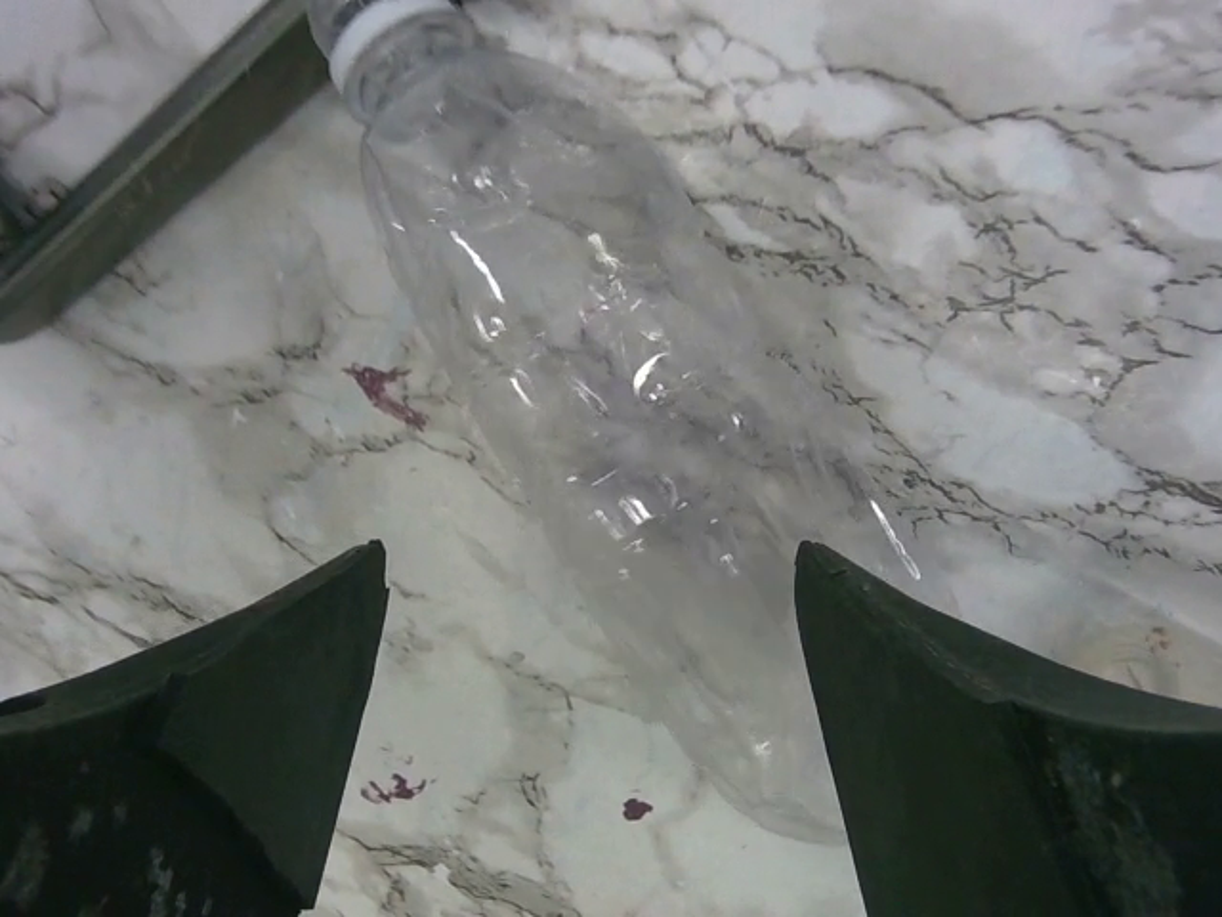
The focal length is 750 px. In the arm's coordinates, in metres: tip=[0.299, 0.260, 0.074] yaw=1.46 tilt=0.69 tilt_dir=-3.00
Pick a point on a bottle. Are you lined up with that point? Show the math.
Bottle: pixel (596, 335)
Spot straight below the gripper: (641, 491)
Offset right in the image: about -0.011 m
Offset up in the image: about 0.042 m
Image right, in the arm's axes = (cos(yaw), sin(yaw)) = (cos(1.46), sin(1.46)) = (0.111, 0.994)
Image up, in the arm's axes = (-sin(yaw), cos(yaw)) = (-0.994, 0.111)
Move = offset right * image right + offset up * image up = -0.011 * (0.111, 0.994) + 0.042 * (-0.994, 0.111) = (-0.043, -0.006) m
Target = tip + move = (0.299, 0.260) + (-0.043, -0.006) = (0.256, 0.254) m
Length of the move = sqrt((-0.043)^2 + (-0.006)^2) = 0.043 m
Lined up (within 0.02 m)? 0.043 >= 0.02, so no
